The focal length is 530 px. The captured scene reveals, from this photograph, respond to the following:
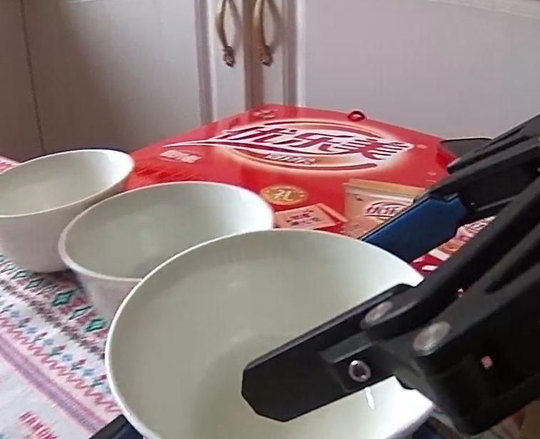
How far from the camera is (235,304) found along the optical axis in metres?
0.194

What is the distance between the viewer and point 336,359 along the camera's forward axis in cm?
11.3

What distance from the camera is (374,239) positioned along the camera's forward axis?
196 mm

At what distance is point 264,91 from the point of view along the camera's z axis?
2.745 feet

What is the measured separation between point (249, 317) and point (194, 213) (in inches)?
5.06

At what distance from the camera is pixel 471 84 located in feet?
2.123

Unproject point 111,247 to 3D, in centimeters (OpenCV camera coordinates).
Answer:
(-8.8, 1.4, 28.6)

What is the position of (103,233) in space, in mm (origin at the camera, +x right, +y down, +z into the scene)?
(-92, 6, 285)

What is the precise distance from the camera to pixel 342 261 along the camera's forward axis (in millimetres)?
194

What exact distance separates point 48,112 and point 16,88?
0.332ft

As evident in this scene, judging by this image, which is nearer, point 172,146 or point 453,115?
point 172,146

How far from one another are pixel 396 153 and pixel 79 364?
401 mm

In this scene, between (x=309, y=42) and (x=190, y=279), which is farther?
(x=309, y=42)

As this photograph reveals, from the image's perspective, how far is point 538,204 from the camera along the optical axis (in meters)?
0.105

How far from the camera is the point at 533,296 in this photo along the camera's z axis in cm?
7.7

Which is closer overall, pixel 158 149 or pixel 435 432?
pixel 435 432

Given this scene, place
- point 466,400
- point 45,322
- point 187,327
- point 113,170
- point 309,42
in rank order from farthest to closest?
1. point 309,42
2. point 113,170
3. point 45,322
4. point 187,327
5. point 466,400

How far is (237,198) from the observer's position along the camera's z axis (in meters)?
0.298

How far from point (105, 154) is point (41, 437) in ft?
0.710

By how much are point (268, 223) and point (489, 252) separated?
170mm

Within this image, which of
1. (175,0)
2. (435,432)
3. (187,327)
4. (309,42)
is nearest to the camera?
(435,432)

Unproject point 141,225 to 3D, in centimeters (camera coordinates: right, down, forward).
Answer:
(-7.4, 0.3, 30.3)
